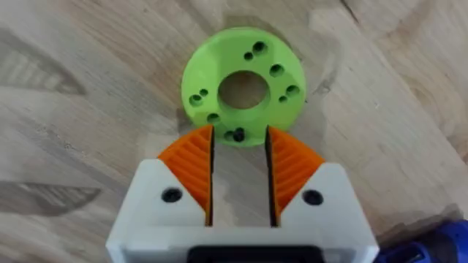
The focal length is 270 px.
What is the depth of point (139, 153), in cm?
23.3
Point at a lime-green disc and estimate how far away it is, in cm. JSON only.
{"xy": [243, 48], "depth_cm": 17.3}
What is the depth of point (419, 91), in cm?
21.0
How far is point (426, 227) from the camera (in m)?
0.289
